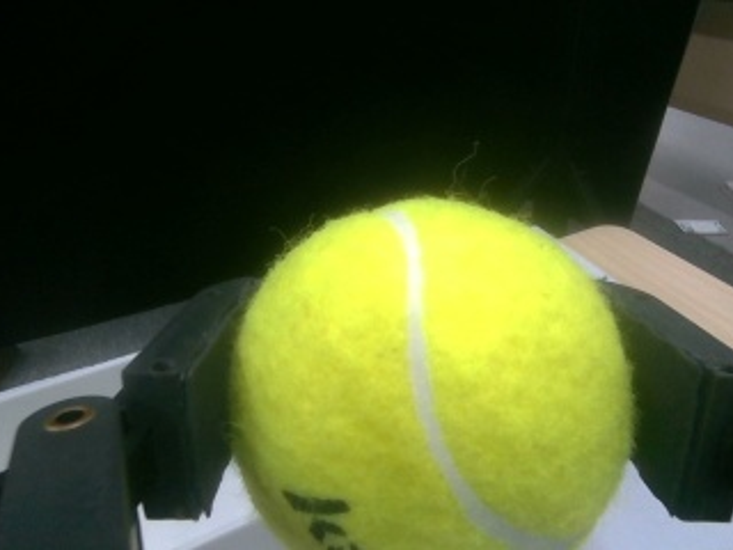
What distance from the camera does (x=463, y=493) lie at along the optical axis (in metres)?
0.066

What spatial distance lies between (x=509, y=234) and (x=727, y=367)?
3.5 cm

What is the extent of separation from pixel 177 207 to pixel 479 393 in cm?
102.7

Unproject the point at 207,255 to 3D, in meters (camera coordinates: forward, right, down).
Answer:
(1.086, -0.345, -0.042)

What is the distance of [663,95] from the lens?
1.110 metres

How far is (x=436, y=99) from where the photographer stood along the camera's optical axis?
1.068 m

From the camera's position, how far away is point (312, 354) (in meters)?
0.068

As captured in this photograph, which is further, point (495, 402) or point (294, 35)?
point (294, 35)

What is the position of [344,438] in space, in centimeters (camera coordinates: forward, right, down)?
(6.7, -0.3, 2.2)

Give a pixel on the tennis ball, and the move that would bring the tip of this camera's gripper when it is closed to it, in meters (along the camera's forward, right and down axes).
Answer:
(429, 379), offset (-0.049, -0.003, 0.007)

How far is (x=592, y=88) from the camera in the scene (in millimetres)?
1189

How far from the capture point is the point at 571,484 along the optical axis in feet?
0.228

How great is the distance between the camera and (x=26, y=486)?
54 millimetres

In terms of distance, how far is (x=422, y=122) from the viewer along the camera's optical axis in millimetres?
1090

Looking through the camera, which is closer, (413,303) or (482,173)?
(413,303)

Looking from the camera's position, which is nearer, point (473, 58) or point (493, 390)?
point (493, 390)

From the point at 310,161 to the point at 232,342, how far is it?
1.002 m

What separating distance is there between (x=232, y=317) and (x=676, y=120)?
292.6 cm
